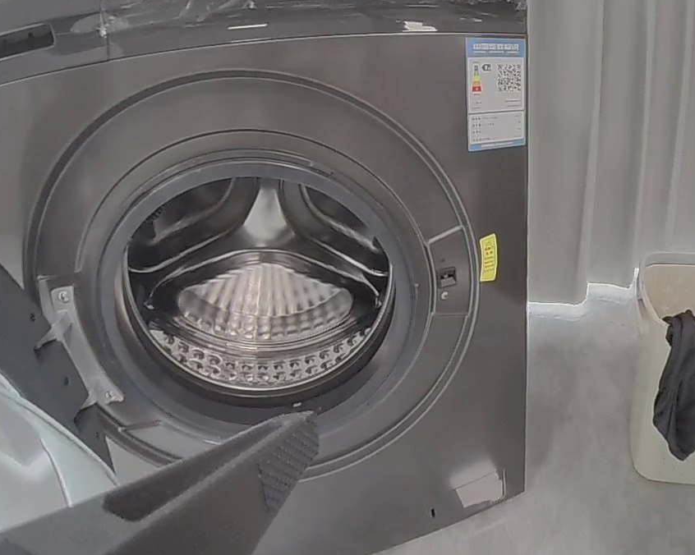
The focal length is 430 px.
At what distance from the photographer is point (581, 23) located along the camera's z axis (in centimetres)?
74.4

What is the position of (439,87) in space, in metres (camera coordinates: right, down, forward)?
(0.075, -0.171, 0.357)

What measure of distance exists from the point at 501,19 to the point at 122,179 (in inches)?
14.53

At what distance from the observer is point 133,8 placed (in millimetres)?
295

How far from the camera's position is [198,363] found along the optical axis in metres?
0.572

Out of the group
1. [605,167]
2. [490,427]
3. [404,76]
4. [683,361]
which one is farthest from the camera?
[605,167]

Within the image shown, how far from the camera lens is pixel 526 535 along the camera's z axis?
0.602 metres

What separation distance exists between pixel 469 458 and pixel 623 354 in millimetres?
583

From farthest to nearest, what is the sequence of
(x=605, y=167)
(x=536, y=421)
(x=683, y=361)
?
(x=605, y=167)
(x=536, y=421)
(x=683, y=361)

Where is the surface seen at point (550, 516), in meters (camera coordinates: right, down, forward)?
(0.300, 0.410, 0.617)

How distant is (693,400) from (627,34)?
2.927ft

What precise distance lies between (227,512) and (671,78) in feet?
4.331

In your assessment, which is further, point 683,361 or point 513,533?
point 513,533

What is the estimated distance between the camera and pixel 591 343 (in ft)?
3.154

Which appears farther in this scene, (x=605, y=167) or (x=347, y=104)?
(x=605, y=167)

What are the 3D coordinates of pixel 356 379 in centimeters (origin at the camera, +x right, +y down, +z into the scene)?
(0.7, 12.1, 52.1)

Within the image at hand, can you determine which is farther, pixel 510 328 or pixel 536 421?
pixel 536 421

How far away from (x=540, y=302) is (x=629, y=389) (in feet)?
1.280

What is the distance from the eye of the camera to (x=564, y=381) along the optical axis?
34.50 inches

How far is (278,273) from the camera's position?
2.391 feet

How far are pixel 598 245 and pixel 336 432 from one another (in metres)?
0.928

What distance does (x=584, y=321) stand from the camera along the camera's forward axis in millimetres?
1043

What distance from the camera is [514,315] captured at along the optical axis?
48.4cm
